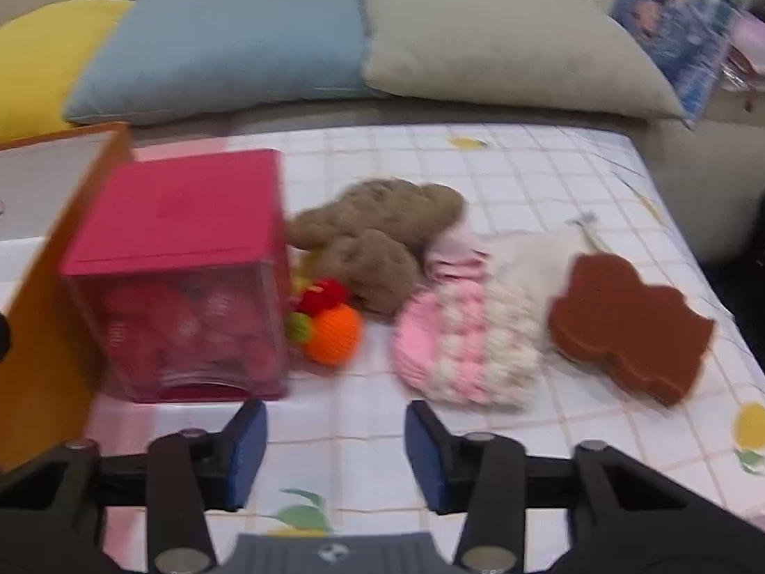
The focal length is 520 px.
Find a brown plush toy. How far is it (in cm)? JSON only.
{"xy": [370, 235], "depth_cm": 37.8}
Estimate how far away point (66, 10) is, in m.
0.818
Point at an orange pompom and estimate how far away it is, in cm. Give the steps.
Location: (335, 338)
Endpoints: (323, 364), (345, 304)
Size in pixels = sqrt((345 - 323)^2 + (364 - 304)^2) = 64 px
Actual size ≈ 4.4 cm
Depth = focal length * actual size / size in pixels = 520 * 4.4 / 64 = 35.8 cm
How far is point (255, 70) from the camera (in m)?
0.641
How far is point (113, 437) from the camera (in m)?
0.330
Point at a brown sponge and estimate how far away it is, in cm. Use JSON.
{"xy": [641, 332], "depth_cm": 31.9}
